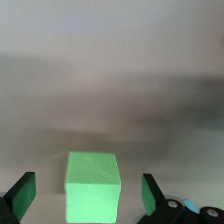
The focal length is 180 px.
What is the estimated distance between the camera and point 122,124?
0.237 m

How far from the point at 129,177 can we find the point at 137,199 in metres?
0.052

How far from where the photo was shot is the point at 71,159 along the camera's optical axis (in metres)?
0.197

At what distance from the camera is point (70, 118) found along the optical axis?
22.4cm

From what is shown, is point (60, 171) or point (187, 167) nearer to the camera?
point (60, 171)

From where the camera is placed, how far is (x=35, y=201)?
274 millimetres

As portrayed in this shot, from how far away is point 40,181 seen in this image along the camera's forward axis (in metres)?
0.259

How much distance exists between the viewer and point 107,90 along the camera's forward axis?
21.6 cm

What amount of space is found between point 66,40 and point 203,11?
14.7 centimetres

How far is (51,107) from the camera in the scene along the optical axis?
0.708 feet

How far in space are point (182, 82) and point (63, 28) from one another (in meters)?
0.150

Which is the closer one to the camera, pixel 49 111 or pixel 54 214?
pixel 49 111

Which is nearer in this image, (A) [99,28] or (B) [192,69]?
(A) [99,28]

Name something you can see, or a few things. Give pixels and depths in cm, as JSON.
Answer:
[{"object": "green block", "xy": [92, 192], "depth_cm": 16.9}]

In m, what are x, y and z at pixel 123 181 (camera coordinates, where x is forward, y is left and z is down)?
(0.277, -0.018, 0.106)

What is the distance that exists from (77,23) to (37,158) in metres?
0.179

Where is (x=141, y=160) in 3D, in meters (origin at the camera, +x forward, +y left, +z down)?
(0.264, -0.042, 0.070)

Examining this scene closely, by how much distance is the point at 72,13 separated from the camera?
0.179 metres
